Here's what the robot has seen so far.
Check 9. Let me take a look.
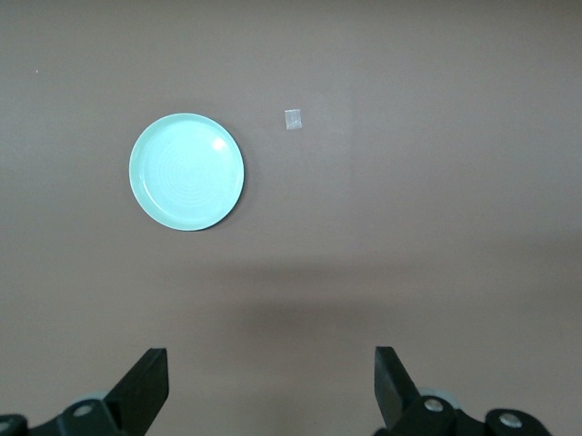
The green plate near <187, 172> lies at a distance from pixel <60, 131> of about 8.7 inches.
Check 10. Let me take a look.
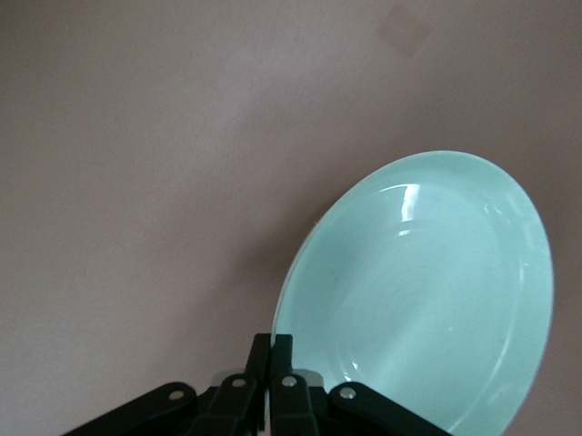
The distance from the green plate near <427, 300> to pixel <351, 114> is 5.1 inches.
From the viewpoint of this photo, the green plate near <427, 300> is 7.7 inches away.
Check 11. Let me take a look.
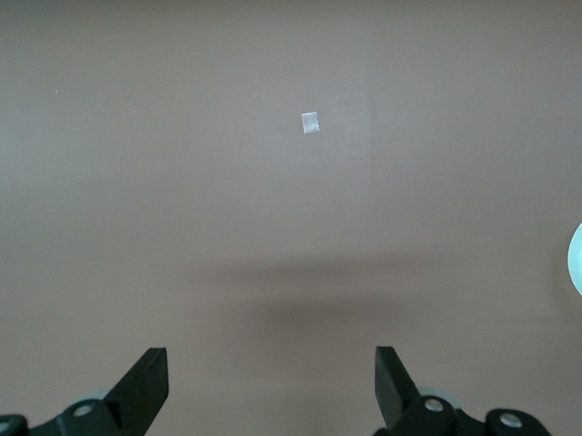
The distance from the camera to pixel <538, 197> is 20.8 inches.
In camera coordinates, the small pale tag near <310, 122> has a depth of 21.4 inches.
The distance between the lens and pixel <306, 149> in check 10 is 9.6 inches.
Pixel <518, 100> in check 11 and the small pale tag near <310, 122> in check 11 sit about 12.1 inches from each other.
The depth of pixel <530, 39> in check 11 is 19.7 inches.
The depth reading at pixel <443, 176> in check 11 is 21.1 inches.
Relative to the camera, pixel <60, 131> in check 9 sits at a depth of 22.6 inches.
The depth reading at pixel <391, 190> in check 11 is 21.5 inches.
